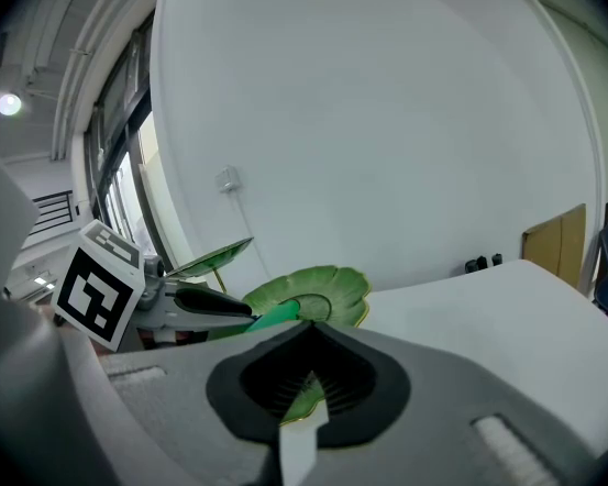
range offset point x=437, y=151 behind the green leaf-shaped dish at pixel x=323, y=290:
14.1 cm
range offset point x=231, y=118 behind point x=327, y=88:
10.8 cm
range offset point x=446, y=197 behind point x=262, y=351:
34.9 cm
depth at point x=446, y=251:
45.4 cm
